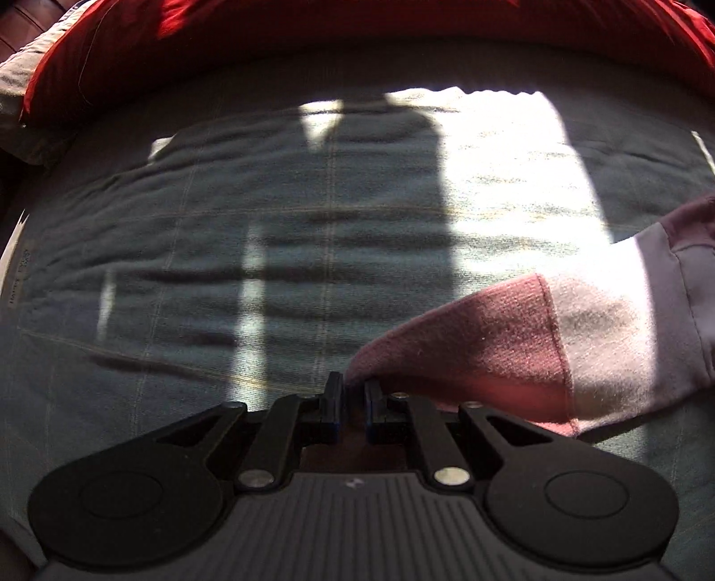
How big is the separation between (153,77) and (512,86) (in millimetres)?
535

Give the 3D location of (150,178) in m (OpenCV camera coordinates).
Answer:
(-0.248, -0.150, 0.334)

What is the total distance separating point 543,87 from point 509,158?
0.526ft

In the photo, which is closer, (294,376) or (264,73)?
(294,376)

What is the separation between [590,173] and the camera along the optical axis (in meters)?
0.255

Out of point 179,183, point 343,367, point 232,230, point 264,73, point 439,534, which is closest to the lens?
point 439,534

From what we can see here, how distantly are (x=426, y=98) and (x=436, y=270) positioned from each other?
21.0cm

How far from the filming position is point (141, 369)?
0.251 m

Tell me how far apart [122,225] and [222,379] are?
0.237 metres

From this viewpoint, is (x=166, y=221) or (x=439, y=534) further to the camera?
(x=166, y=221)

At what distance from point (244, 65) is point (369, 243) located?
0.371m

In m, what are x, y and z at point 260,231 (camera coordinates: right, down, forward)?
(-0.081, -0.061, 0.280)

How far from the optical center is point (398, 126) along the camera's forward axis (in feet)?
0.987

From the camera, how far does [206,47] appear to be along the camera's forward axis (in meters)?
0.347

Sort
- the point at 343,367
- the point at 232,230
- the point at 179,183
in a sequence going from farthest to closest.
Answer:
the point at 179,183 → the point at 232,230 → the point at 343,367

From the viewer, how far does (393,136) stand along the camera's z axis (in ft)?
0.974

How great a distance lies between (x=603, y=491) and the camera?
4.5 centimetres

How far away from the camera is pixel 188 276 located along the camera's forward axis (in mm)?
275

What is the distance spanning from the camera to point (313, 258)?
0.863ft

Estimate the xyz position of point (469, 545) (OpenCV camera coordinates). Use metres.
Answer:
(0.019, 0.040, 0.042)

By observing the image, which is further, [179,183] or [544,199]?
[179,183]

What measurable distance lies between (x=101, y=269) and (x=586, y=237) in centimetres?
49.4

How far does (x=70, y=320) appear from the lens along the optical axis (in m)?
0.285
